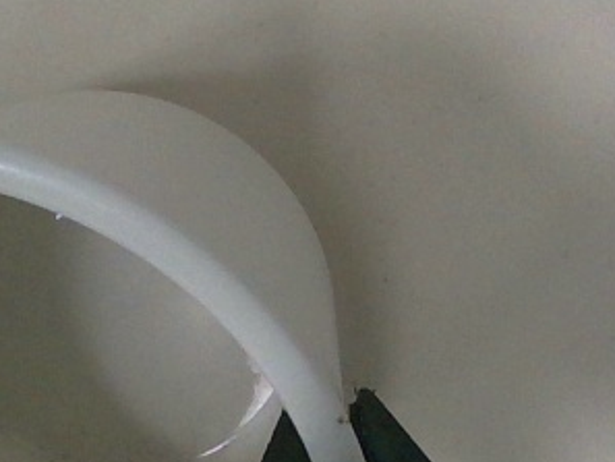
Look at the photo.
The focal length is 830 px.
the point at <293, 409> to the point at <518, 452> dist (cm): 11.3
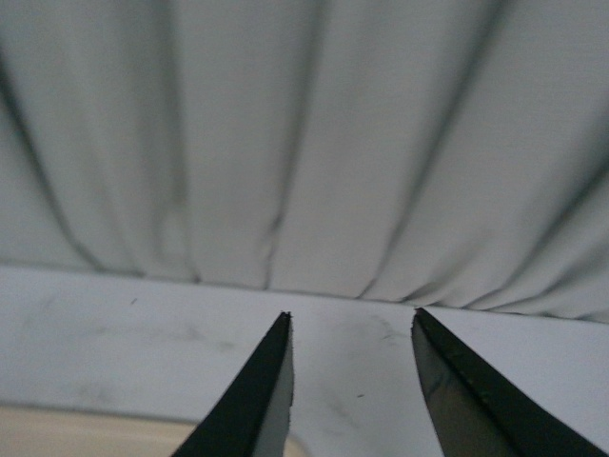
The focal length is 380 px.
the point at <432, 67> to the point at <416, 339> dist (cm): 17.3
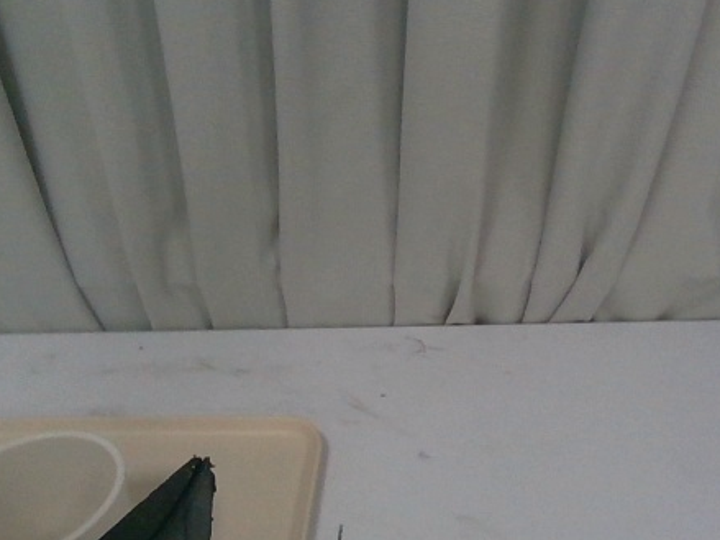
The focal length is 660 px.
the point at <86, 41> to the point at <363, 7> dist (cm): 19.4
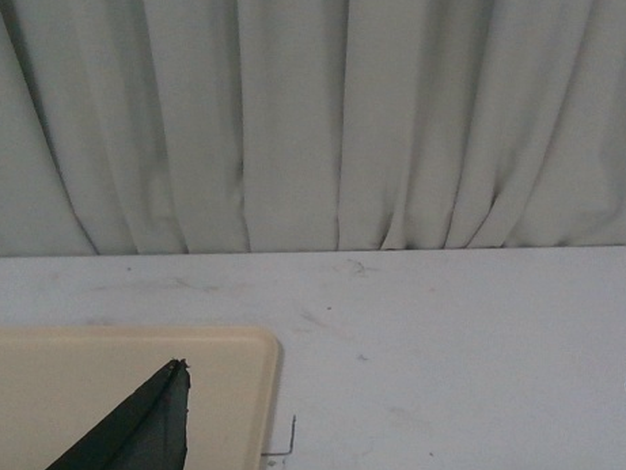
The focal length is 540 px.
the point at <226, 431> to the point at <234, 383> dist (cm): 5.0
